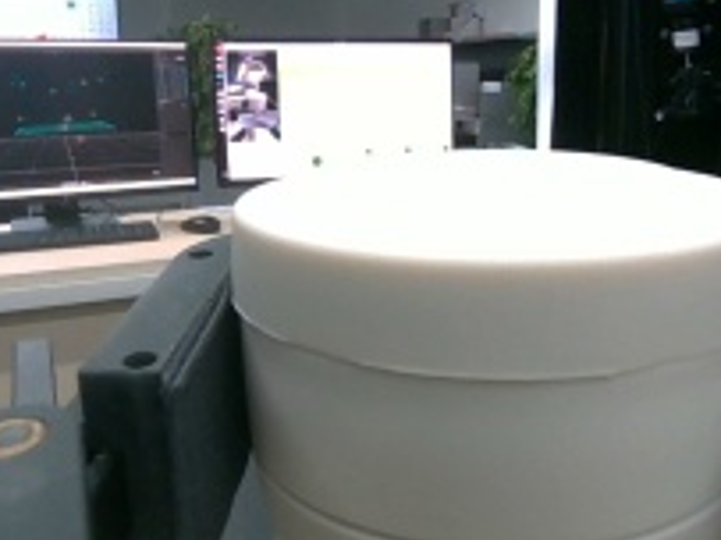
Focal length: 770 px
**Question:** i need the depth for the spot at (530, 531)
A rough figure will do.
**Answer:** Maybe 3 in.

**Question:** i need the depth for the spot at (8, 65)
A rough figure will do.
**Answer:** Maybe 66 in.

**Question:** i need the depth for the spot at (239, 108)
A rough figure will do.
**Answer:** Maybe 74 in.

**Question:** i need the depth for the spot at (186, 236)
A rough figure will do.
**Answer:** Maybe 64 in.

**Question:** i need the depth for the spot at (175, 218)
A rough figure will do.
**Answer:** Maybe 70 in.

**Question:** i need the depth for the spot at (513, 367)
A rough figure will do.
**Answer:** Maybe 3 in.

